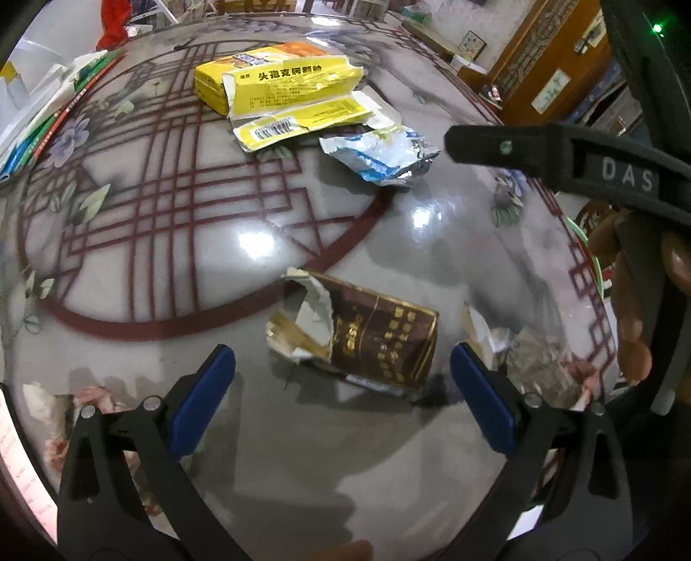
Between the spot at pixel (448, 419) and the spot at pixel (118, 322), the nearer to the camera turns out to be the spot at pixel (118, 322).
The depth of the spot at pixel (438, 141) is 244 mm.
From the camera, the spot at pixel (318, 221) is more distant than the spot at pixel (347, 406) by 40 mm.
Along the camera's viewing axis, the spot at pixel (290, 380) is 127 mm out.
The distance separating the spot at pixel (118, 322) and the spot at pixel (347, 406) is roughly 141 mm.
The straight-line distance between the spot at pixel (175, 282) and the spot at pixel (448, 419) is 183 mm.
